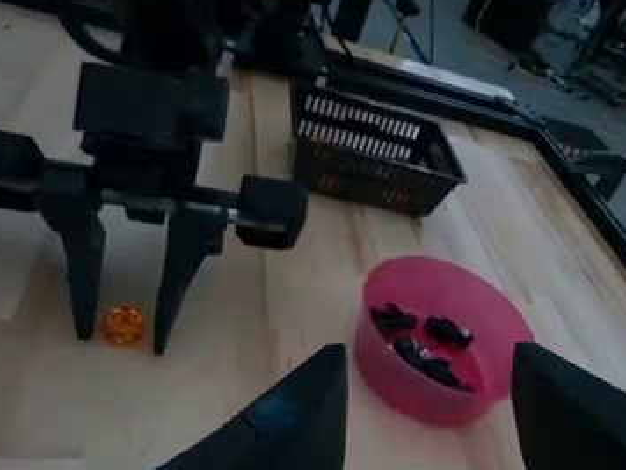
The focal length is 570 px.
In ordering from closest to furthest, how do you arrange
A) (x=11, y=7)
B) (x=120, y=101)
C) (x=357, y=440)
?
(x=120, y=101), (x=357, y=440), (x=11, y=7)

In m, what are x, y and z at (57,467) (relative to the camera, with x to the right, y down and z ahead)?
(-0.115, 0.105, 0.265)

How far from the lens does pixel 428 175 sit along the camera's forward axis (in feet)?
1.59

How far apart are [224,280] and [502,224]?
0.31 metres

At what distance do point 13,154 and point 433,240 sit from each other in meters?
0.33

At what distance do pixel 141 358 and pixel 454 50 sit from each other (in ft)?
12.35

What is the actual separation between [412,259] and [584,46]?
461.8 centimetres

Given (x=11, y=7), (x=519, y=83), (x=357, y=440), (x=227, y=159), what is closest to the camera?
(x=357, y=440)

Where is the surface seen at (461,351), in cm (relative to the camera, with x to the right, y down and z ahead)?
(10.6, 8.2, 39.5)

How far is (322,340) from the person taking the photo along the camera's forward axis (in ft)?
1.22

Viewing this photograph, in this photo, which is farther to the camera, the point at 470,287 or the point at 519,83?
the point at 519,83

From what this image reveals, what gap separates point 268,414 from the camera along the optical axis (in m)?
0.07

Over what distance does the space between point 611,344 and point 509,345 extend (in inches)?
5.92

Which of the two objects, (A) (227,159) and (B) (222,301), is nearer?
(B) (222,301)

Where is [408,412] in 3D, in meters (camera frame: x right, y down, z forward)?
(0.058, 0.107, 0.337)

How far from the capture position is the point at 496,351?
0.38 meters

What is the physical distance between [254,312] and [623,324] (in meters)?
0.34

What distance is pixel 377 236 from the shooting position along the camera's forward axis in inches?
18.94

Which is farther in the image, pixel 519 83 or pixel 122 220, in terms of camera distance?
pixel 519 83

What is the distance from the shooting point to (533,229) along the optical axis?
0.58m

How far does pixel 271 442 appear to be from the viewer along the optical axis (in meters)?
0.07

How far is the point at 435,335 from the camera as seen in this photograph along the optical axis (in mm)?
394

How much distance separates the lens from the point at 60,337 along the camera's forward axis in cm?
32.0
